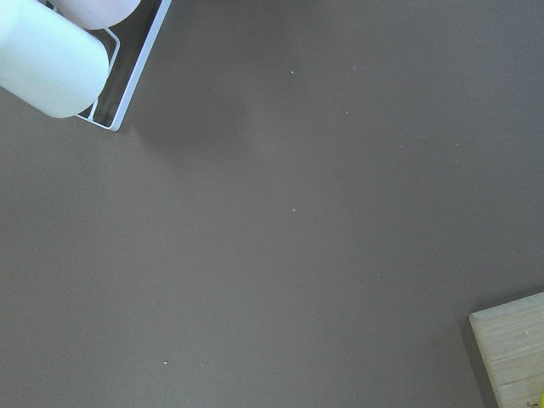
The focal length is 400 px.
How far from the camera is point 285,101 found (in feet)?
1.258

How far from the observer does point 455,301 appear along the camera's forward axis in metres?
0.369

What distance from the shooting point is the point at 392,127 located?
14.72 inches

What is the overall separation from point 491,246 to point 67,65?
38.5 centimetres

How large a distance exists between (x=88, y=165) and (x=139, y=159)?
5.4cm

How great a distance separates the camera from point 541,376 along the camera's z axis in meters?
0.343

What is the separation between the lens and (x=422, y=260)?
372 mm

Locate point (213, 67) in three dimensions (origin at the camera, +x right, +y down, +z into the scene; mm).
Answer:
(-58, -137, 390)

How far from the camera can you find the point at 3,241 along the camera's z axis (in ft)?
1.351

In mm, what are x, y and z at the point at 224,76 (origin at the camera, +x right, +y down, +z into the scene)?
(-47, -128, 389)

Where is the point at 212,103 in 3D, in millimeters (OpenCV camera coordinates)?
(-59, -102, 390)

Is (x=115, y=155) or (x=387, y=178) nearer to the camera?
(x=387, y=178)

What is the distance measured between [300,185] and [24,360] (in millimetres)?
340

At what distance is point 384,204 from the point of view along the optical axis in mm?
375

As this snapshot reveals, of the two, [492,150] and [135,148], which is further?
[135,148]

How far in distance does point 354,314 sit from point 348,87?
218 millimetres

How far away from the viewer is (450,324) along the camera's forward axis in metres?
0.370

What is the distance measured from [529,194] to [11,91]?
17.11 inches

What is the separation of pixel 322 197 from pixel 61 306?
0.947ft

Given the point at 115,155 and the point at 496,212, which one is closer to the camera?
the point at 496,212

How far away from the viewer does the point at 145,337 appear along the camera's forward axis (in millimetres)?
398
